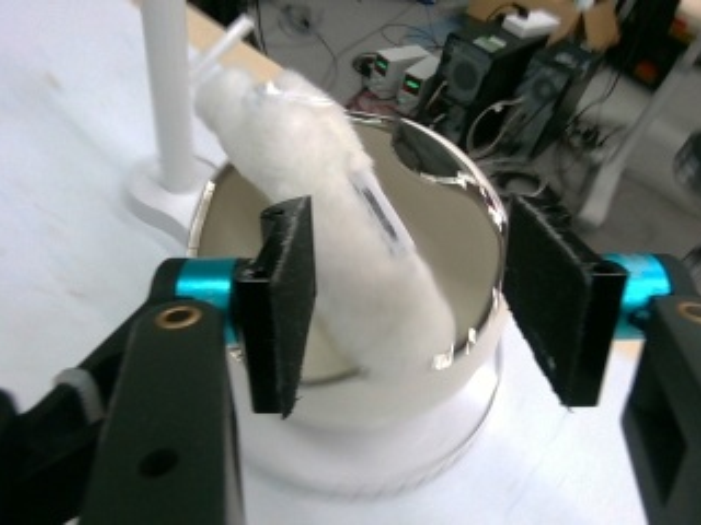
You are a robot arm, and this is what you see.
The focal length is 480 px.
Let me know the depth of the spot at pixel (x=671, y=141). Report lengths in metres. 1.876 metres
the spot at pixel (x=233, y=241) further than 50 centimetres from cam No
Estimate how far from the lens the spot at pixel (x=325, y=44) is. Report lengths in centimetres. 247.9 centimetres
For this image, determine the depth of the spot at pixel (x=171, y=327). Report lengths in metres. 0.072 metres
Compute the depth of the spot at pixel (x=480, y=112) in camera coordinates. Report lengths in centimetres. 145.5 centimetres
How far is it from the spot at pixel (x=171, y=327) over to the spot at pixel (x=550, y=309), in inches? 2.7 inches
